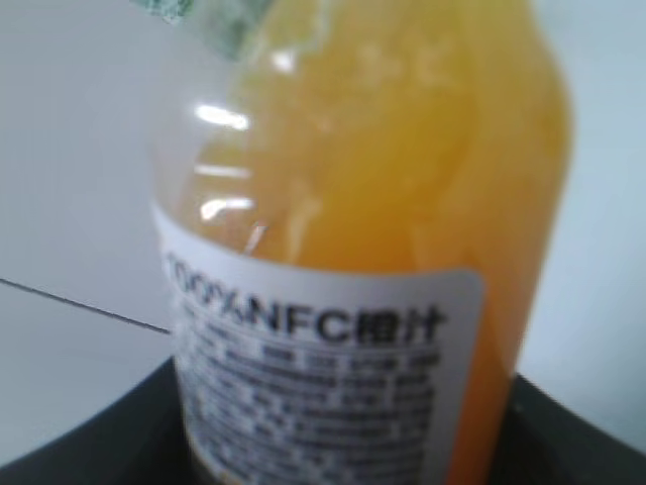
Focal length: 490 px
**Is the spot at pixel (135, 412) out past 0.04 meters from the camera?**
yes

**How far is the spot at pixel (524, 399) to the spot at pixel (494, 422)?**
0.009 meters

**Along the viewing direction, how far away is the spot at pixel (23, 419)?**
0.342 meters

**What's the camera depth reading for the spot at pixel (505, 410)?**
0.081 meters

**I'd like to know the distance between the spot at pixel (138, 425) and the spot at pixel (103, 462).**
0.010 meters

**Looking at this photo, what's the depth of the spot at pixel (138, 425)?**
0.076 meters

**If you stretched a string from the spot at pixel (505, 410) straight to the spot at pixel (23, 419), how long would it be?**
0.366 meters

